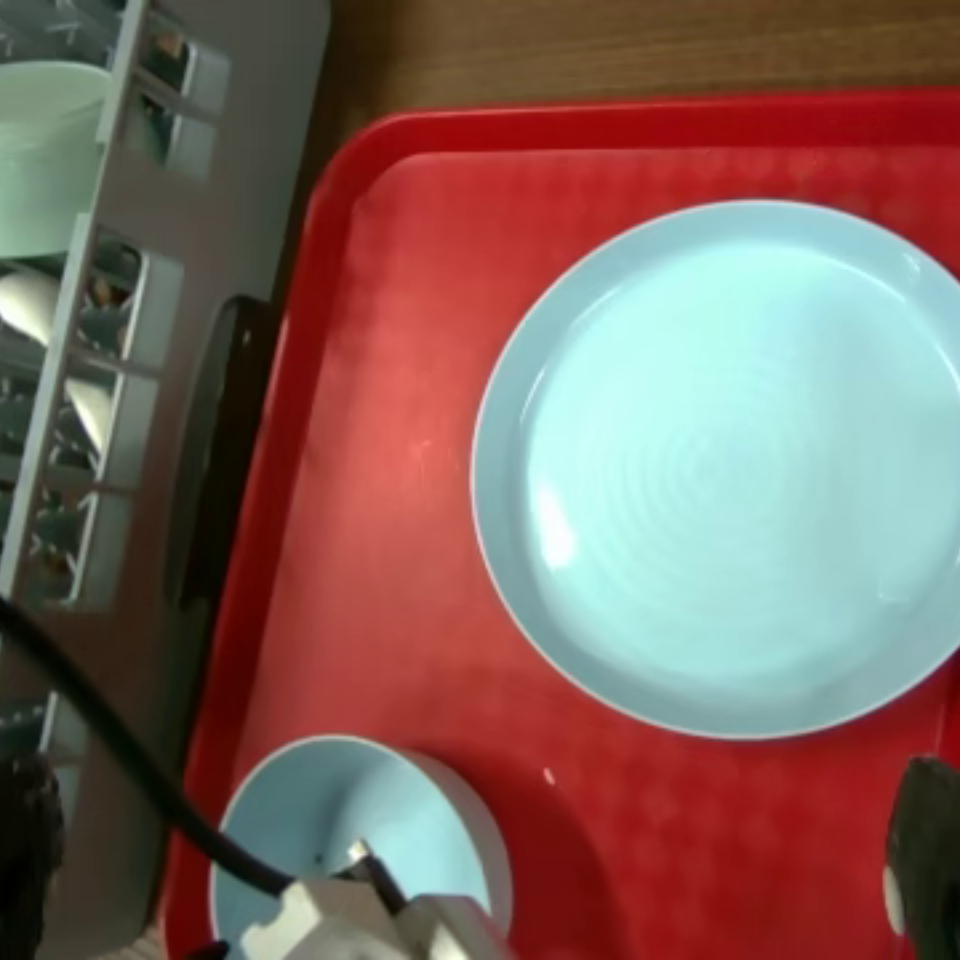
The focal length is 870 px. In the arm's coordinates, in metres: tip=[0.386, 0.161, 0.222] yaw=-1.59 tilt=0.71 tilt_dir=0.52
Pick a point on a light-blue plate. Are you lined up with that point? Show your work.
Light-blue plate: at (753, 457)
Where the gripper would land if it went straight down: (741, 680)
Error right in the picture ≈ 0.008 m
Error up in the picture ≈ 0.077 m
Picture right, in the arm's axes = (cos(yaw), sin(yaw)) = (cos(-1.59), sin(-1.59)) = (-0.019, -1.000)
Picture up, in the arm's axes = (-sin(yaw), cos(yaw)) = (1.000, -0.019)
Move = error right * picture right + error up * picture up = 0.008 * (-0.019, -1.000) + 0.077 * (1.000, -0.019) = (0.077, -0.009) m
Goal = tip + move = (0.386, 0.161) + (0.077, -0.009) = (0.463, 0.152) m
Length of the move = sqrt(0.077^2 + (-0.009)^2) = 0.078 m
Lined up (within 0.02 m)? 0.078 >= 0.02, so no
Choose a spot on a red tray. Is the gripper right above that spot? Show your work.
Red tray: at (700, 844)
Where the gripper would land if it went straight down: (741, 680)
Error right in the picture ≈ -0.017 m
Error up in the picture ≈ -0.056 m
Picture right, in the arm's axes = (cos(yaw), sin(yaw)) = (cos(-1.59), sin(-1.59)) = (-0.019, -1.000)
Picture up, in the arm's axes = (-sin(yaw), cos(yaw)) = (1.000, -0.019)
Move = error right * picture right + error up * picture up = -0.017 * (-0.019, -1.000) + (-0.056) * (1.000, -0.019) = (-0.056, 0.018) m
Goal = tip + move = (0.386, 0.161) + (-0.056, 0.018) = (0.330, 0.179) m
Length of the move = sqrt((-0.056)^2 + 0.018^2) = 0.059 m
Lined up (within 0.02 m)? 0.059 >= 0.02, so no
